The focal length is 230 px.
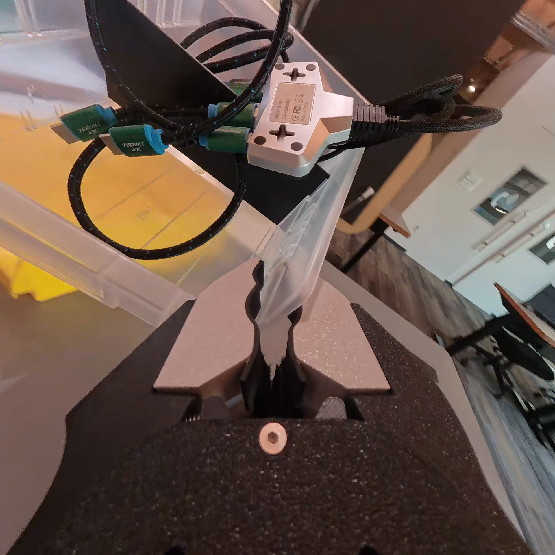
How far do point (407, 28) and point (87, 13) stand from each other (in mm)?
490

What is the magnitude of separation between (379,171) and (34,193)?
489 millimetres

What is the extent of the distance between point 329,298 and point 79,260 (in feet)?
0.381

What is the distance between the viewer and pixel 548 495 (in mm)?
1632

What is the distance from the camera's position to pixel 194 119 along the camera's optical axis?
0.554 ft

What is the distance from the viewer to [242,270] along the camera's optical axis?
115 millimetres

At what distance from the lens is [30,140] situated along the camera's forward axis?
0.183 metres

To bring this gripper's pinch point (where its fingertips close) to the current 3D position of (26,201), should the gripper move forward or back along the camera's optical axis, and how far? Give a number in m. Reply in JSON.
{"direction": "back", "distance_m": 0.040}

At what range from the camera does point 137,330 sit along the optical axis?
11.18 inches

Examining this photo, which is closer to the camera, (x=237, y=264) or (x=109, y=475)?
(x=109, y=475)

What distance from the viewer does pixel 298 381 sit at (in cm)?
7.2

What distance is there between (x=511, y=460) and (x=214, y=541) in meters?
2.691

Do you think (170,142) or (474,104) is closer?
(170,142)

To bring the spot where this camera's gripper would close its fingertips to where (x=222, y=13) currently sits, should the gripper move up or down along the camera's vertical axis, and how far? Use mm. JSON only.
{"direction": "up", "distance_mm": 264}

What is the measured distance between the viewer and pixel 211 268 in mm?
201

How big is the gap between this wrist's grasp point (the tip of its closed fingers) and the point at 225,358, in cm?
8.2

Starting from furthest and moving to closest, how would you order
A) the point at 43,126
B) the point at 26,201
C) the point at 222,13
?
the point at 222,13
the point at 43,126
the point at 26,201

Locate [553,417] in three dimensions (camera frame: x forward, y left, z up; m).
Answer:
(2.201, -2.608, -1.321)

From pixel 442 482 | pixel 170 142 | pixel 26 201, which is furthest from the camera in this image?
pixel 170 142

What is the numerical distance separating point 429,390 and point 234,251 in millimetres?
189

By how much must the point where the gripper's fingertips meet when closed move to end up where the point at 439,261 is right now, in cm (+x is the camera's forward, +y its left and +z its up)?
(421.7, -303.1, 29.8)

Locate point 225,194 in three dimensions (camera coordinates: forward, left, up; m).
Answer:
(0.250, 0.056, 0.089)

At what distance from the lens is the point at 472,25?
0.380m

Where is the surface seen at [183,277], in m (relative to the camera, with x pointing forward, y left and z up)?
(0.182, 0.073, 0.000)

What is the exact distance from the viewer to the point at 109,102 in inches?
8.68

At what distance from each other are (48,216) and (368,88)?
20.30 inches

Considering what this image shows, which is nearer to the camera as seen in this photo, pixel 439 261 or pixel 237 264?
pixel 237 264
